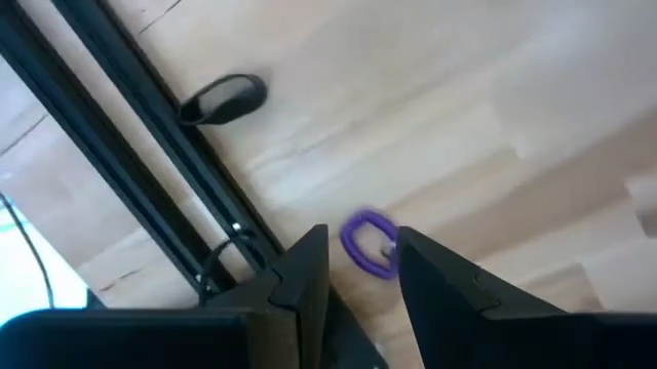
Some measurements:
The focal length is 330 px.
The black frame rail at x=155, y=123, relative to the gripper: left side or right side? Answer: The black frame rail at x=155, y=123? left.
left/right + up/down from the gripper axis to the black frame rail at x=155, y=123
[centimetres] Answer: It's 12.6 centimetres left and 2.1 centimetres up in the gripper's frame.
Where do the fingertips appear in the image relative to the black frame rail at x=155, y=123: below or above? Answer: The fingertips appear below the black frame rail at x=155, y=123 in the image.
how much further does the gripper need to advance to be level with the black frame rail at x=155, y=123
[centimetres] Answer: Looks like 12.3 centimetres.
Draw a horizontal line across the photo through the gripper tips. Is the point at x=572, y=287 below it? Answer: Yes.
